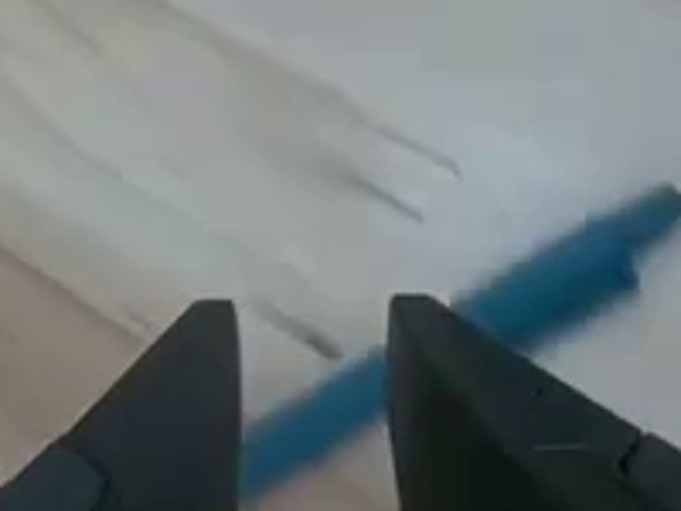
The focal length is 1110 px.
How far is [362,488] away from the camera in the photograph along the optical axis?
179 millimetres

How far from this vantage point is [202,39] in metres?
0.20

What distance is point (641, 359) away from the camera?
0.18 meters

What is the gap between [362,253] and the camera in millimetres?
186

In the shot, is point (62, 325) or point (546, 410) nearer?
point (546, 410)

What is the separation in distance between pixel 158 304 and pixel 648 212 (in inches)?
3.19

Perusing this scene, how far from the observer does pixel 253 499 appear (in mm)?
179

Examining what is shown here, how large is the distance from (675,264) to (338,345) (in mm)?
54

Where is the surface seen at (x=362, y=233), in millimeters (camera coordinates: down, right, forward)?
(-4, 3, 187)

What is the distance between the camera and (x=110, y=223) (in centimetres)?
19.3

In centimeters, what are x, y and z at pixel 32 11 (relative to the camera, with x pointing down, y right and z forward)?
(-4.7, -5.9, 20.3)

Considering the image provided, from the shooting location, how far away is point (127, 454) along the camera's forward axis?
72 millimetres

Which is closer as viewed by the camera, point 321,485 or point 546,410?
point 546,410

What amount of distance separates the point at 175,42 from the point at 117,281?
0.148 feet

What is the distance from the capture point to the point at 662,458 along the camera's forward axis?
0.07 meters

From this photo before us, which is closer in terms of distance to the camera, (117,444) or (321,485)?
(117,444)

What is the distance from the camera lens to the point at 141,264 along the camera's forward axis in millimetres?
190

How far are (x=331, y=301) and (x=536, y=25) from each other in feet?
0.19

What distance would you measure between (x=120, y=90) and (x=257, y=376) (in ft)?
0.19

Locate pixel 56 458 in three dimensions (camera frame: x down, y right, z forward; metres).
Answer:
(0.013, -0.019, 0.071)

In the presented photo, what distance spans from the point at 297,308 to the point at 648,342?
55mm
